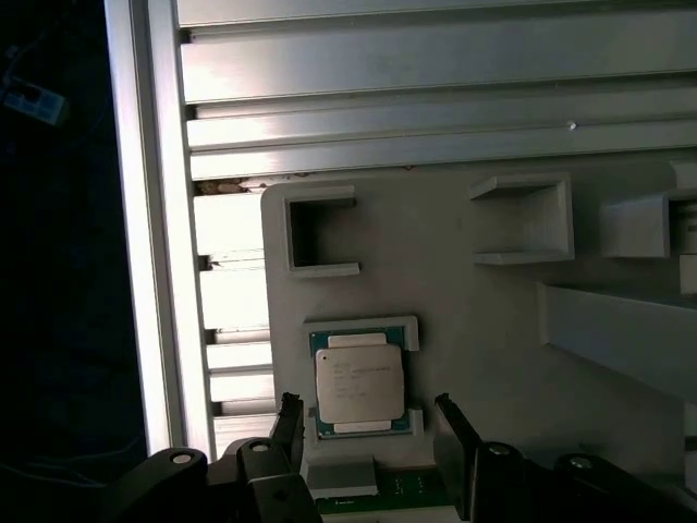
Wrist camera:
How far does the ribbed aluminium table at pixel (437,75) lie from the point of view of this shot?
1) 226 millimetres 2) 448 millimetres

1) 226 millimetres

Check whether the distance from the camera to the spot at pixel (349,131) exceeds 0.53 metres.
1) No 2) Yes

1) No

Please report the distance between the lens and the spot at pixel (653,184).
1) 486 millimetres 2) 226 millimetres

2) 226 millimetres

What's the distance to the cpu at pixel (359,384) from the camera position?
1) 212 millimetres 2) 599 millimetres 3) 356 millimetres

1) 212 millimetres

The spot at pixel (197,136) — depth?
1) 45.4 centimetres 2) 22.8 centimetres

2) 22.8 centimetres

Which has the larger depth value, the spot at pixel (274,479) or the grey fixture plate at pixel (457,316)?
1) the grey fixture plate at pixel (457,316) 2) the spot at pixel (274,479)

1) the grey fixture plate at pixel (457,316)

